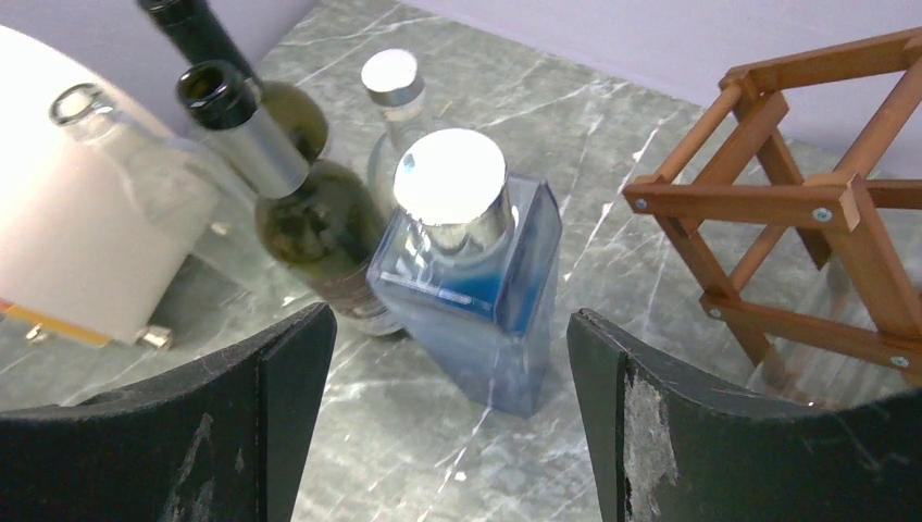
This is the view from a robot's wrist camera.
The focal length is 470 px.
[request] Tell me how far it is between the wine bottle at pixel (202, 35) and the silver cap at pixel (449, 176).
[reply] 19.5 centimeters
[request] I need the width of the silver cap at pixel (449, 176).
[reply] 3.1 centimeters
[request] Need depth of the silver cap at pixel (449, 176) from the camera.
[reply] 13.6 centimeters
